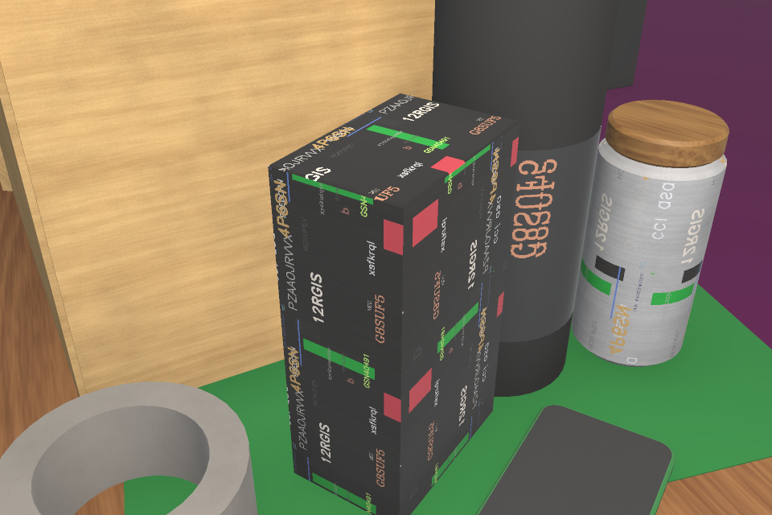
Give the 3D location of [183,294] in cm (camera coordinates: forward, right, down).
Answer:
(43.4, -11.0, 2.0)

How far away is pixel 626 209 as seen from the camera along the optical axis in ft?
1.412

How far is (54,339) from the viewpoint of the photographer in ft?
1.669

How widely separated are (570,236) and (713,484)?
146mm

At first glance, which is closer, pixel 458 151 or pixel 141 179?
pixel 458 151

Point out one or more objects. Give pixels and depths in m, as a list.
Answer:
- box (392,294): 0.313 m

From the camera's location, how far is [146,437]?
39.7 cm

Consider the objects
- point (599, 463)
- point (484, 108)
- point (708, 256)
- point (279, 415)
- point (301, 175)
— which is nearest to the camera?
point (301, 175)

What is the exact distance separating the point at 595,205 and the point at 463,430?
0.483 feet

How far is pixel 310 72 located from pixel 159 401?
0.181 m

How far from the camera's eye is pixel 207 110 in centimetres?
39.2

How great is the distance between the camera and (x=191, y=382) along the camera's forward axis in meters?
0.465

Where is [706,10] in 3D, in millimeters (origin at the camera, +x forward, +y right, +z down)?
(4167, 1674, -1287)

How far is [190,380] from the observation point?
464 mm

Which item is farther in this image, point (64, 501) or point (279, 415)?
point (279, 415)

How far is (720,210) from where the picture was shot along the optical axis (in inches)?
91.20

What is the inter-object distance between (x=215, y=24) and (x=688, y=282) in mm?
291

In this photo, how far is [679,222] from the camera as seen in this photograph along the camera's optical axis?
0.425 metres
